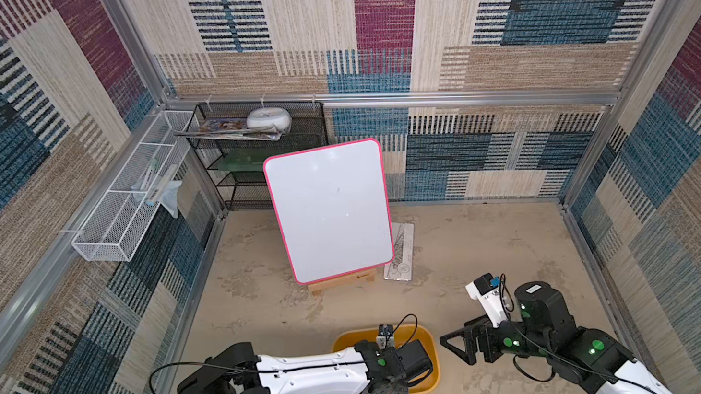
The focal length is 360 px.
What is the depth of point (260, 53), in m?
0.869
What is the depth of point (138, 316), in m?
0.848
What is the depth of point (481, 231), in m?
1.166
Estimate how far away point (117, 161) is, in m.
0.778
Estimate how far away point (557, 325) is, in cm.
55.3
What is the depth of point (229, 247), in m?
1.123
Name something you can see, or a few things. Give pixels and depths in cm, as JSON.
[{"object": "black wire shelf rack", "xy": [233, 140], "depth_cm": 81.5}, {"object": "white round device", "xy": [275, 119], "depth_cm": 90.1}, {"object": "pink framed whiteboard", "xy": [336, 196], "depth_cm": 89.4}, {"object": "white ruler package", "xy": [399, 268], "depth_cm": 105.6}, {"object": "magazine on shelf", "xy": [214, 129], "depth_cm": 92.5}]
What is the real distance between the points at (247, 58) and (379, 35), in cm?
32.2
